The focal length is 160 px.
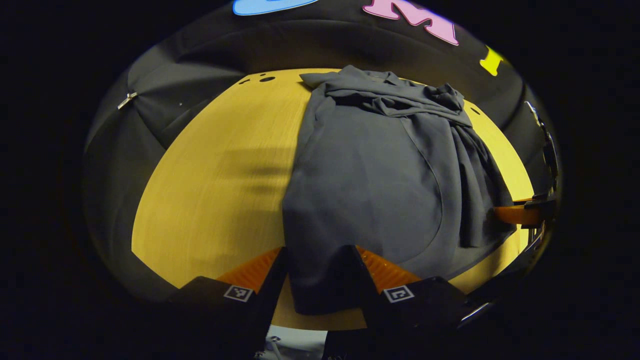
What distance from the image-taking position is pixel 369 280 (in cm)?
7.9

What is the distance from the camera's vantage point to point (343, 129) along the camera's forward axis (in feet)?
0.693

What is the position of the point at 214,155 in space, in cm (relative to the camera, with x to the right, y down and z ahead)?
(-16.3, -4.9, 20.6)

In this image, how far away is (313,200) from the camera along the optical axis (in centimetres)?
15.3

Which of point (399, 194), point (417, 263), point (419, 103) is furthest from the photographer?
point (419, 103)

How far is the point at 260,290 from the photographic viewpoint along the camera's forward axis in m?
0.067

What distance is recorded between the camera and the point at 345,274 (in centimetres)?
11.5

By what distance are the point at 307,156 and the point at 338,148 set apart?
0.130 feet

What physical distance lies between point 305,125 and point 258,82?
1.196ft

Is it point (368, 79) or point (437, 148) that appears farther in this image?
point (368, 79)

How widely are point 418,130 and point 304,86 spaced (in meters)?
0.292

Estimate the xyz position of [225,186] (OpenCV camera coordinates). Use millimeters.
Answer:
(-116, 5, 173)

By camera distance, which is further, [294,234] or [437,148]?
[437,148]

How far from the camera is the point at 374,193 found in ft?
0.509

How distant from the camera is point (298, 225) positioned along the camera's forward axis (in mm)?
140

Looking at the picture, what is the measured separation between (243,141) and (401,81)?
50.7 centimetres

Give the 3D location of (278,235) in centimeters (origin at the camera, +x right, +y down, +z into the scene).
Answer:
(-3.9, 5.6, 14.1)

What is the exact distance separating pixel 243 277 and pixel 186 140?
1.071 ft

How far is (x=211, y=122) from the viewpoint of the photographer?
0.263 m

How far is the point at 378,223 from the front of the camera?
0.452 feet

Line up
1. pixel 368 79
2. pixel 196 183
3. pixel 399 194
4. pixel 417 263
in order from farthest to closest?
1. pixel 368 79
2. pixel 196 183
3. pixel 399 194
4. pixel 417 263

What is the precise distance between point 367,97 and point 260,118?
0.623 ft

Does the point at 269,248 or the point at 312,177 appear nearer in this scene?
the point at 269,248
